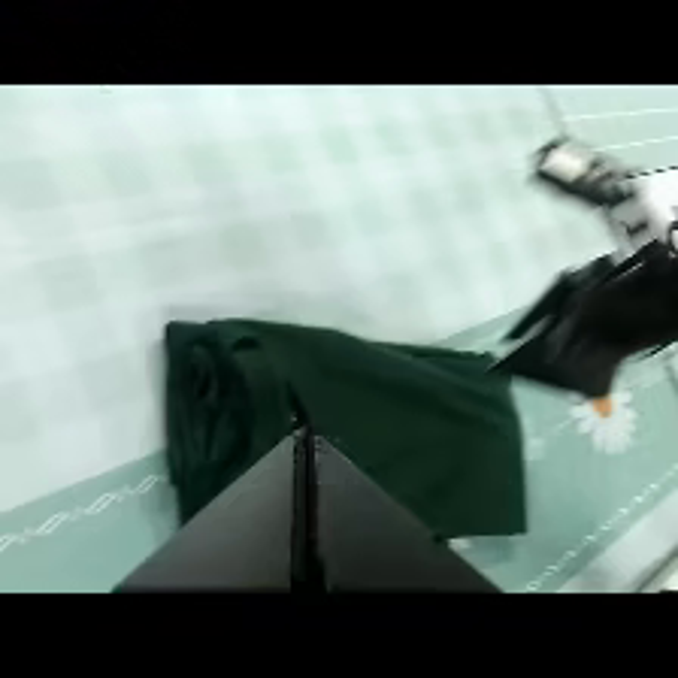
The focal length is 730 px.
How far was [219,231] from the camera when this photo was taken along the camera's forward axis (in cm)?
59.7

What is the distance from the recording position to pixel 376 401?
614mm

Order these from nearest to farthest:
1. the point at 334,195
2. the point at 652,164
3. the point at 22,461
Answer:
the point at 22,461, the point at 334,195, the point at 652,164

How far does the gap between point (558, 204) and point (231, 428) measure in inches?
21.15

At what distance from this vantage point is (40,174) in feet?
1.728

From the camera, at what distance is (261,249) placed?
61.6 centimetres

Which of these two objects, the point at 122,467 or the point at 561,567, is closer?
the point at 122,467

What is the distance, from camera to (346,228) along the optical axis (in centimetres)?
67.3

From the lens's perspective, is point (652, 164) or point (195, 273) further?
point (652, 164)

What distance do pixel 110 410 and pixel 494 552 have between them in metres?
0.364

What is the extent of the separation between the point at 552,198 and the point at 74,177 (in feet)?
1.854

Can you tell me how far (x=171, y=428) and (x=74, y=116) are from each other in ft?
0.821

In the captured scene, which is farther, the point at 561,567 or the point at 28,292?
the point at 561,567

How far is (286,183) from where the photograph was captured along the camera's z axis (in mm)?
649

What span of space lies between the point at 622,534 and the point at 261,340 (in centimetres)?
45.0

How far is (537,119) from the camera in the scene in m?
0.896

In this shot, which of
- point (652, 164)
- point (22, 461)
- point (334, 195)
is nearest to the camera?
point (22, 461)

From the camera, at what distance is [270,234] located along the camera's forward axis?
0.625 m

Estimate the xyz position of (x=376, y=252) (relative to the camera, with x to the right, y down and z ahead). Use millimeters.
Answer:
(58, -92, 685)

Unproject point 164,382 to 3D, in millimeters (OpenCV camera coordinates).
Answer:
(-110, 24, 530)

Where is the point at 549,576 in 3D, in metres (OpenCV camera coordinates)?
(0.218, 0.211, 0.677)

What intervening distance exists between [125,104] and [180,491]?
1.017ft

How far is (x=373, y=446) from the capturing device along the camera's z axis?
60.4cm
